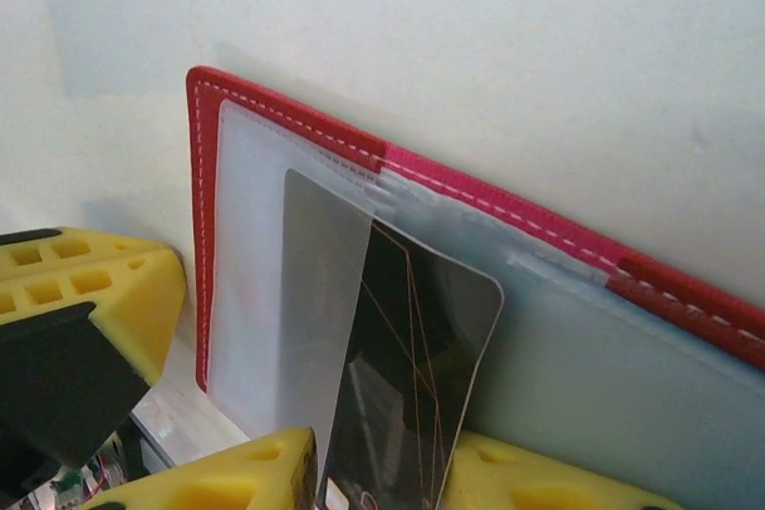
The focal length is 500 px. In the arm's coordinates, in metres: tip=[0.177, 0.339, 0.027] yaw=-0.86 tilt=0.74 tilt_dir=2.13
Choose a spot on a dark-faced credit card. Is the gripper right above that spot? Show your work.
Dark-faced credit card: at (415, 388)
Spot straight below the gripper: (397, 438)
Error right in the image ≈ 0.003 m
Error up in the image ≈ 0.013 m
Image right, in the arm's axes = (cos(yaw), sin(yaw)) = (cos(-0.86), sin(-0.86)) = (0.652, -0.758)
Image up, in the arm's axes = (-sin(yaw), cos(yaw)) = (0.758, 0.652)
Move = error right · image right + error up · image up = 0.003 · (0.652, -0.758) + 0.013 · (0.758, 0.652) = (0.012, 0.006) m
Target = tip + move = (0.177, 0.339) + (0.012, 0.006) = (0.189, 0.345) m
Length of the move = √(0.012² + 0.006²) = 0.013 m
Lined up (within 0.02 m)? 0.013 < 0.02, so yes
